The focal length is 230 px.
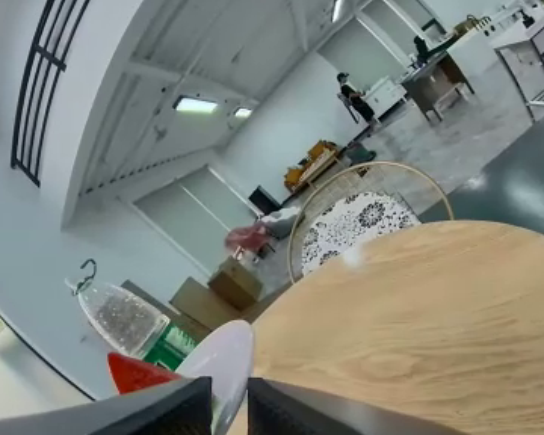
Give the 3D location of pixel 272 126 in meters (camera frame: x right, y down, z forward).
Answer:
(0.054, -2.195, 5.548)

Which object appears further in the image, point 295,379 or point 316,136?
point 316,136

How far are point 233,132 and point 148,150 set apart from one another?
265.9cm

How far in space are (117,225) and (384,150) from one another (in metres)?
4.27

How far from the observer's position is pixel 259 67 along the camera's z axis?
13.605 feet

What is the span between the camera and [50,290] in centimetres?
155.1

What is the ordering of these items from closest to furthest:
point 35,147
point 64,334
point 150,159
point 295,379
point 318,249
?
point 295,379
point 318,249
point 64,334
point 35,147
point 150,159

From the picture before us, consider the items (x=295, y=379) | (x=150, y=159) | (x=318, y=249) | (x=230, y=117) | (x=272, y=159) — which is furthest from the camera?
(x=272, y=159)

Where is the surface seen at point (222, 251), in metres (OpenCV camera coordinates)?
(-0.923, 0.629, 4.224)

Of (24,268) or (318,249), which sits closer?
(318,249)

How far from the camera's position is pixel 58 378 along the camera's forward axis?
1.23m

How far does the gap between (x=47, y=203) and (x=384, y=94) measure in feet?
20.48

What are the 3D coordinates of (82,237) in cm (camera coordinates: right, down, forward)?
(-224.1, 14.2, 216.8)

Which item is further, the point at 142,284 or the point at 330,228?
the point at 142,284

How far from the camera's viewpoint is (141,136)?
2.84 m

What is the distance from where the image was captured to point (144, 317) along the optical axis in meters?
0.25

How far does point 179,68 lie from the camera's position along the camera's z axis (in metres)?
2.33

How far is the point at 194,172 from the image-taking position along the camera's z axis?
5.11 m

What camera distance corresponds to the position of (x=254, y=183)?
19.620ft

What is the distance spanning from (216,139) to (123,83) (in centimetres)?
355.1

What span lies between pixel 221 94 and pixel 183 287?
3289 millimetres

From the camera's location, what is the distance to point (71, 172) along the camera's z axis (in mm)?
1689

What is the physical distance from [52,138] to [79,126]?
1.355ft
